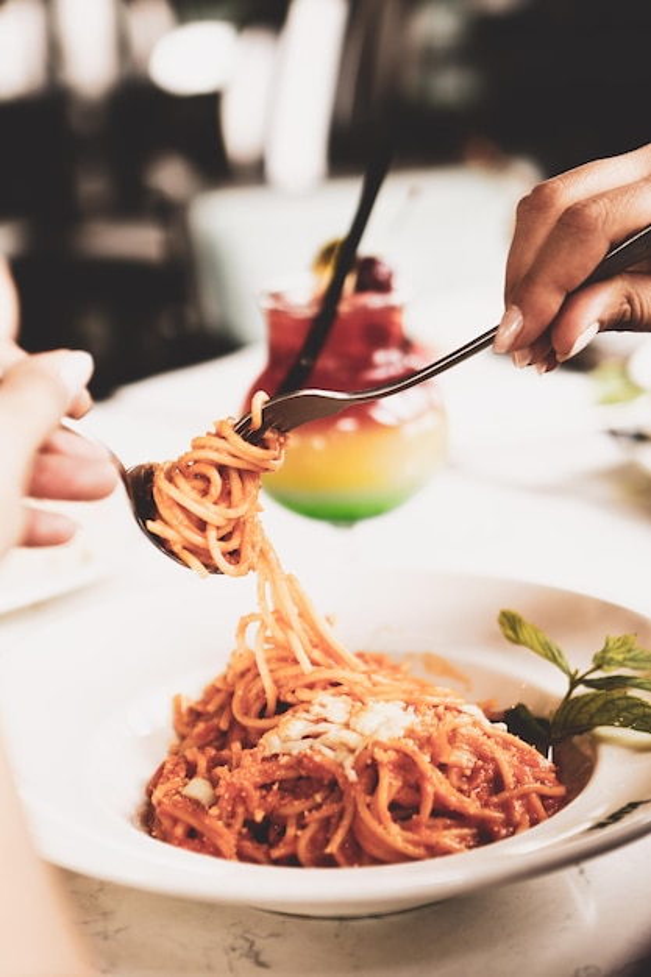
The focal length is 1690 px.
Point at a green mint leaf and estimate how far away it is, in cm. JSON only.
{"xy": [531, 639], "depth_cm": 68.6}
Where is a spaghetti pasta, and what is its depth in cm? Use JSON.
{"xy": [327, 737], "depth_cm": 61.9}
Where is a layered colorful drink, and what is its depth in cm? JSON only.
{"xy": [358, 434], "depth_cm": 82.9}
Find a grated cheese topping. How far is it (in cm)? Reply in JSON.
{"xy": [339, 728], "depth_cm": 62.3}
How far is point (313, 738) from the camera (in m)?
0.623
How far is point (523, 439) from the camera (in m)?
1.050
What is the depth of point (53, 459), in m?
0.599
